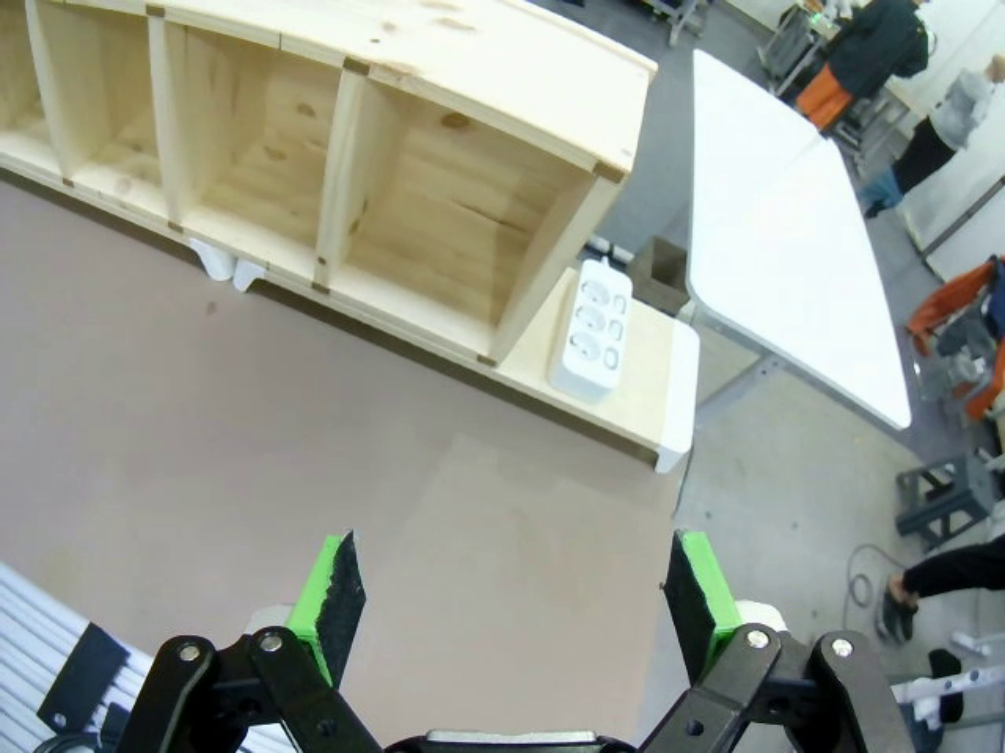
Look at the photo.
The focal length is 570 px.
Operator: How wide does the hand have to open to take the small white power strip at (592, 328)?
Robot: 0.073 meters.
Operator: I want to know how far the small white power strip at (592, 328) is from the camera.
Robot: 0.626 meters.
